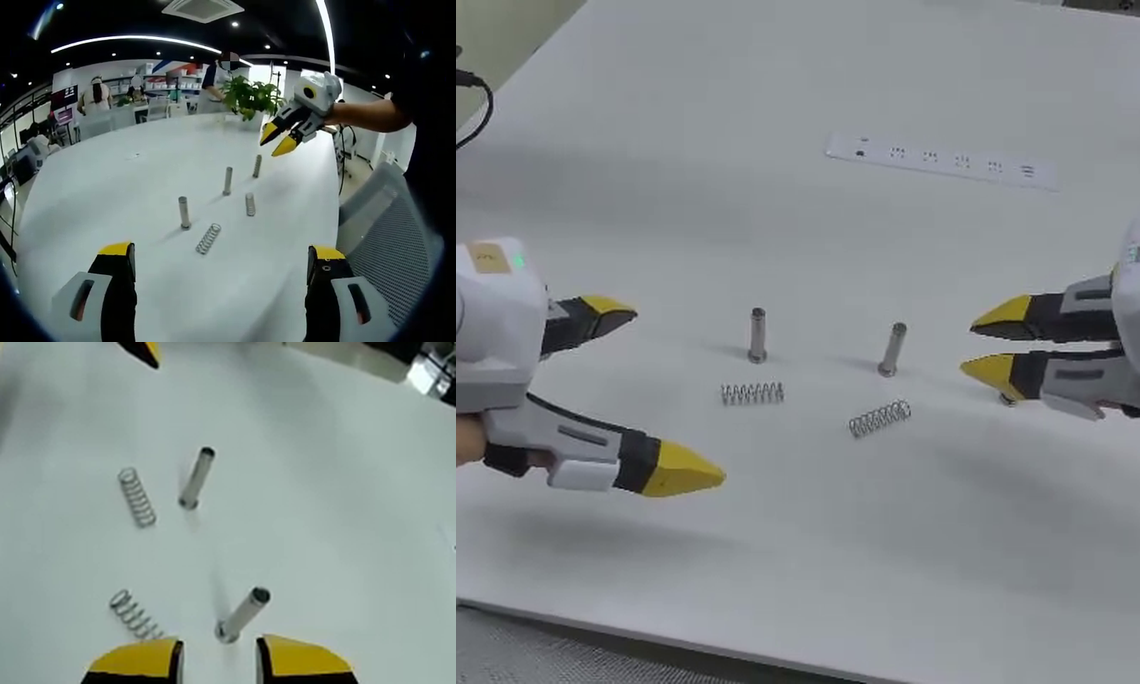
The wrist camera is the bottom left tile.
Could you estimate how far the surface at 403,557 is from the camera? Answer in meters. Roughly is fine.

0.36 m

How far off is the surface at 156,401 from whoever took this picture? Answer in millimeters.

387 mm

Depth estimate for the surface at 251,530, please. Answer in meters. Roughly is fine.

0.31 m

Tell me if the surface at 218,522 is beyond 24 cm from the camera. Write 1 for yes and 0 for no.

1

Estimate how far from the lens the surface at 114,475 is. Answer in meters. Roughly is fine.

0.29 m

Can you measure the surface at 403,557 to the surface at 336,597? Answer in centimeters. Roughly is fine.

12 cm

